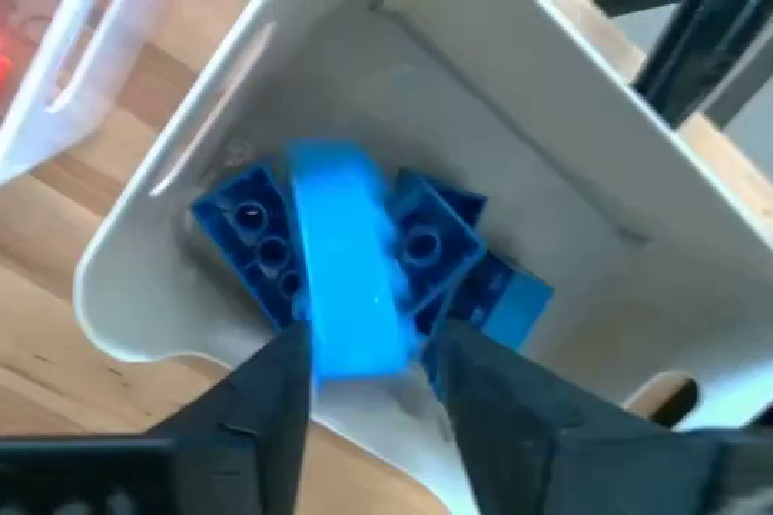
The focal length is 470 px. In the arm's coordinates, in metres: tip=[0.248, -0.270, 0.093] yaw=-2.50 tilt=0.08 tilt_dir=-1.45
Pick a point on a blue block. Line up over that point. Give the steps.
Blue block: pixel (348, 279)
Where the gripper would land: (379, 337)
Error right in the image ~ -0.007 m
Error up in the image ~ 0.011 m
Image right, in the arm's axes = (cos(yaw), sin(yaw)) = (cos(-2.50), sin(-2.50)) = (-0.801, -0.598)
Image up, in the arm's axes = (-sin(yaw), cos(yaw)) = (0.598, -0.801)
Move = error right * image right + error up * image up = -0.007 * (-0.801, -0.598) + 0.011 * (0.598, -0.801) = (0.012, -0.005) m
Goal = tip + move = (0.248, -0.270) + (0.012, -0.005) = (0.260, -0.275) m
Distance to move = sqrt(0.012**2 + (-0.005)**2) = 0.013 m
Lined up before the move (within 0.02 m)? 0.013 < 0.02, so yes
